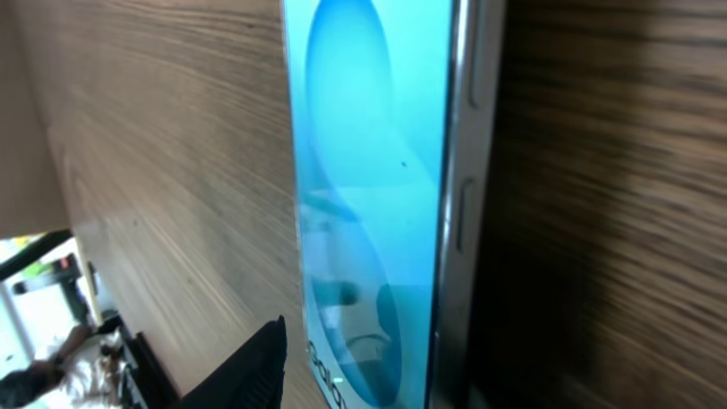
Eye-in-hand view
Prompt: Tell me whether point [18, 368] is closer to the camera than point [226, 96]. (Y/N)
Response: N

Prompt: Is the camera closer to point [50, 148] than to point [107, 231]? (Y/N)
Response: N

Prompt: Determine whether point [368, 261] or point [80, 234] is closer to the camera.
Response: Point [368, 261]

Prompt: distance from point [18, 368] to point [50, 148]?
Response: 252.6cm

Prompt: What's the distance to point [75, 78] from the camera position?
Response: 33.5cm

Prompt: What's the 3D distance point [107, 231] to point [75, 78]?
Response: 17.2cm

